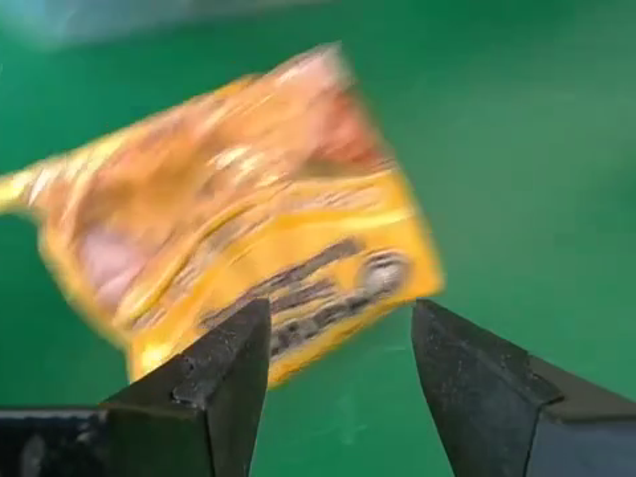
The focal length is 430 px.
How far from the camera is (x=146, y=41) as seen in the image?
7.39 inches

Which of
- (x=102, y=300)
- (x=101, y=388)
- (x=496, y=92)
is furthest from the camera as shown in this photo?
(x=496, y=92)

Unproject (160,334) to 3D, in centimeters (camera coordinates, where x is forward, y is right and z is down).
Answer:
(15.3, -5.7, 3.5)

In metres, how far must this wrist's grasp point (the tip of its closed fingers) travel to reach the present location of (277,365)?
0.08

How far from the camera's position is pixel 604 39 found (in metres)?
0.23

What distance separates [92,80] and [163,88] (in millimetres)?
30

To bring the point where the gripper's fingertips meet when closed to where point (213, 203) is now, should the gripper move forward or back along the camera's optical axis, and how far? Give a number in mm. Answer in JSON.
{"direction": "forward", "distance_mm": 48}

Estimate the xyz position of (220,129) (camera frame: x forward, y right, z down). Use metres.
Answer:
(0.161, -0.037, -0.041)

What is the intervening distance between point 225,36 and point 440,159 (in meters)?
0.12

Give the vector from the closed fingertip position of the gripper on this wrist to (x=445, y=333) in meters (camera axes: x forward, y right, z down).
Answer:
(-0.023, 0.019, -0.001)

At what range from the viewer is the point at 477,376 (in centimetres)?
7.5

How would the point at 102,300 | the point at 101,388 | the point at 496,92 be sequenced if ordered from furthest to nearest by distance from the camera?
the point at 496,92 → the point at 101,388 → the point at 102,300

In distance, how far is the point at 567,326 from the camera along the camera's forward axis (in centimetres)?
23.2

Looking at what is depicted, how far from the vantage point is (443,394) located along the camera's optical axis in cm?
8.8

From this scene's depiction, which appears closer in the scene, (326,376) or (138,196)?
(138,196)

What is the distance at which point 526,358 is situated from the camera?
0.07m

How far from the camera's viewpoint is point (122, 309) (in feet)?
0.49

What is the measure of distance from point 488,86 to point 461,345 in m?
0.18

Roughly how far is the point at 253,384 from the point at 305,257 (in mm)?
86

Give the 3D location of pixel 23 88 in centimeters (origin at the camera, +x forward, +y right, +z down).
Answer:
(17.8, -12.6, -6.4)

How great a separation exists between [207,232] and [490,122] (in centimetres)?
15.4

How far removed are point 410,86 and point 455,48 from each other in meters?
0.03

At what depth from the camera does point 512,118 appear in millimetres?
223

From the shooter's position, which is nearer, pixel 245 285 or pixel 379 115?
pixel 245 285

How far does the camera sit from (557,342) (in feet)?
0.76

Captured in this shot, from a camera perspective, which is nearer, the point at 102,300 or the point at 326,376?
the point at 102,300

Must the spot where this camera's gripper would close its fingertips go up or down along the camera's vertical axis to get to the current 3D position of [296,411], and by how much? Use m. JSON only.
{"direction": "down", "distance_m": 0.061}
